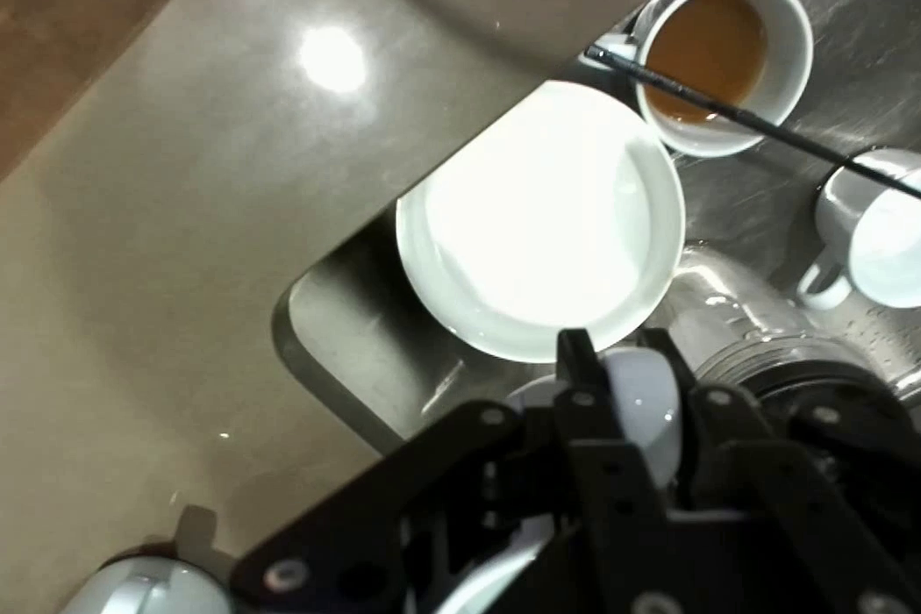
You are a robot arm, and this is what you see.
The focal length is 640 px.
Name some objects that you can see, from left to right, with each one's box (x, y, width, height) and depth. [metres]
white bowl: [396, 82, 289, 281]; 0.368 m
clear glass jar: [646, 246, 229, 138]; 0.318 m

